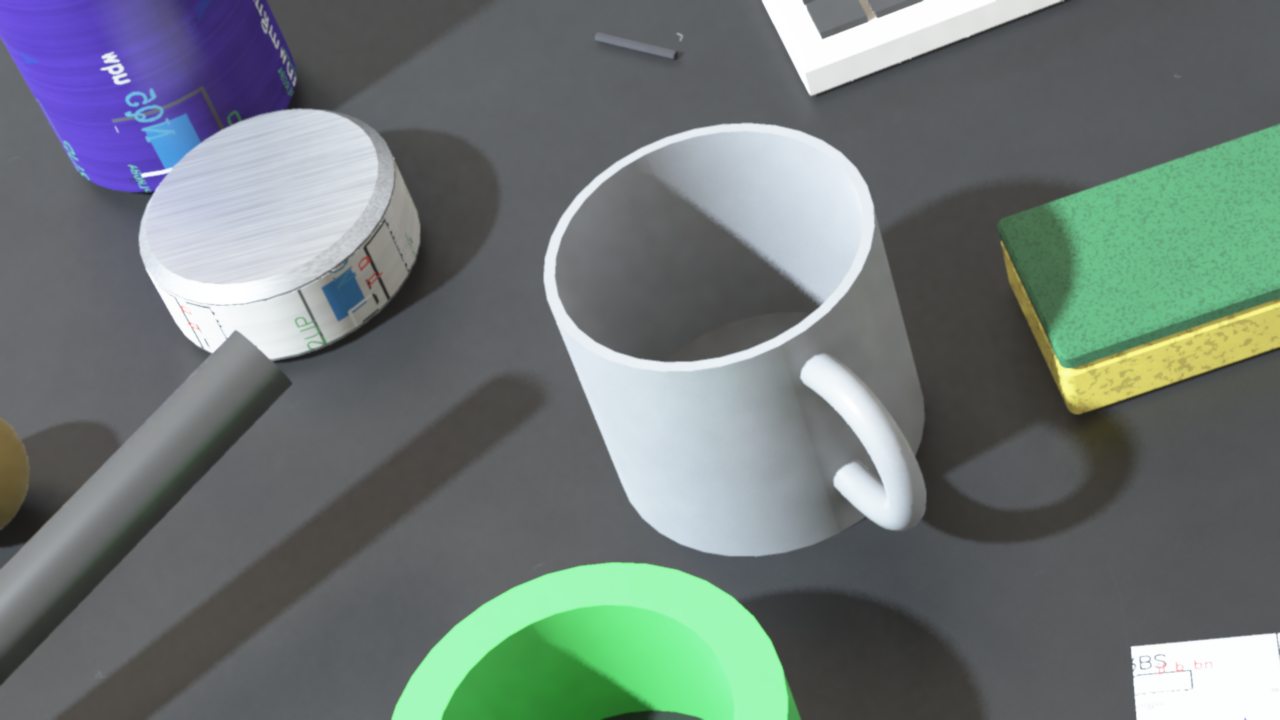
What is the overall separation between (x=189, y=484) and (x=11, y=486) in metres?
0.091

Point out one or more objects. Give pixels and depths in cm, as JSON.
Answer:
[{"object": "mug", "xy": [726, 285], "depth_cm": 76.0}]

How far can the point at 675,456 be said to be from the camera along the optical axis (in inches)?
27.16

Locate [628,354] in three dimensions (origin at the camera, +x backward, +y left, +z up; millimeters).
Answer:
(-751, 3, 2)

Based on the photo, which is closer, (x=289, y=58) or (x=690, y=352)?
(x=690, y=352)

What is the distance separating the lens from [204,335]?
0.811m

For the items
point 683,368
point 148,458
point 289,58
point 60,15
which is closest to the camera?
point 683,368

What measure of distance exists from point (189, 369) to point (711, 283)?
0.178 meters

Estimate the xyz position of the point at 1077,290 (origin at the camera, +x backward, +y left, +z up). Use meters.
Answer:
(-0.716, -0.121, 0.019)

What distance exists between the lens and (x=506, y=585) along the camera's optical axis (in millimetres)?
732

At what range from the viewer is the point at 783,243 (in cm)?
74.6

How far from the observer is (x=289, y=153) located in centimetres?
82.5

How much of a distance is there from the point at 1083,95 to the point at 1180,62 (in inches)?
1.24

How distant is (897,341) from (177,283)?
0.235 metres

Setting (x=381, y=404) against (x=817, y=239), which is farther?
(x=381, y=404)

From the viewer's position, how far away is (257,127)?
2.750 ft

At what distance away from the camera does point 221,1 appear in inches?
33.29

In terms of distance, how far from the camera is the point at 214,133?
865 millimetres
